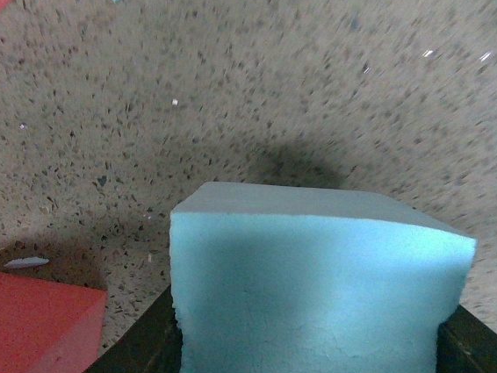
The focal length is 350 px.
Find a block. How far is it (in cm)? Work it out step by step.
Pixel: (313, 294)
Opposite edges: (173, 296), (459, 296)
Span in pixels = 459 − 173 = 286 px
Real span ≈ 6.0 cm
Depth = focal length × real span ÷ span in pixels = 350 × 6.0 ÷ 286 = 7.3 cm
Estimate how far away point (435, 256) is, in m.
0.071
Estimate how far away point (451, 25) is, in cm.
14.3
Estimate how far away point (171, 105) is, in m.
0.139
